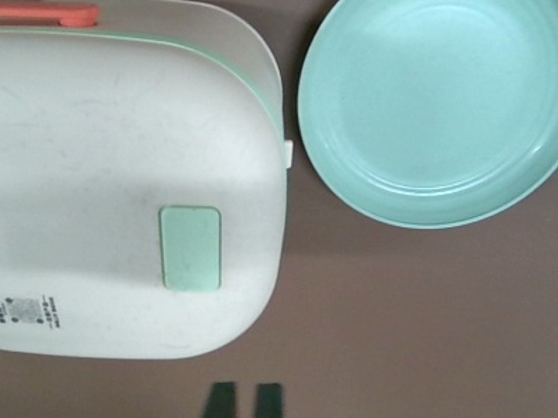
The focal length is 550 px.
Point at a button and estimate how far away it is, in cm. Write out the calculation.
Position in the image: (191, 246)
Endpoints: (161, 249), (221, 249)
Size in the image = 221 − 161 = 60 px
True size ≈ 2.6 cm
Depth = focal length × true size ÷ size in the image = 550 × 2.6 ÷ 60 = 23.8 cm
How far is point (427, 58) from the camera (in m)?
0.375
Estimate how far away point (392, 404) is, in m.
0.548
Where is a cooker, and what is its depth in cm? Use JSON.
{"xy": [68, 182], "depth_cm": 22.1}
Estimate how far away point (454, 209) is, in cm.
41.6
